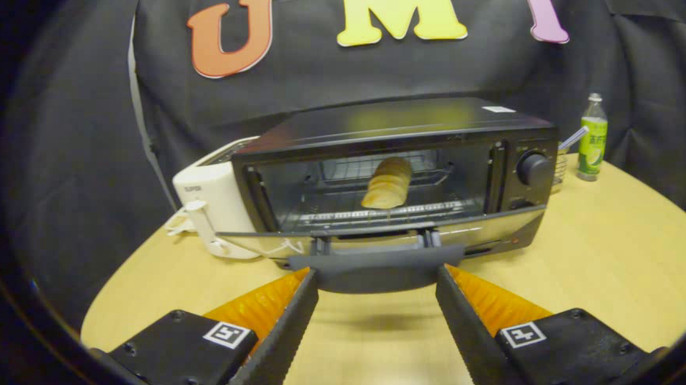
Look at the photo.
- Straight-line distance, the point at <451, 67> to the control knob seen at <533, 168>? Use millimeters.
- 502 mm
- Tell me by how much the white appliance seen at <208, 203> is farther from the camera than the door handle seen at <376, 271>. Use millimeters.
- 160 mm
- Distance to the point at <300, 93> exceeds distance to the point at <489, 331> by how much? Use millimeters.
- 540 mm
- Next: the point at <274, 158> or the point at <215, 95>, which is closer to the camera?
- The point at <274, 158>
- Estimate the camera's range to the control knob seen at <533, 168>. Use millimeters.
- 184 mm
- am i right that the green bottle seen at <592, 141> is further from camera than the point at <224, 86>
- Nope
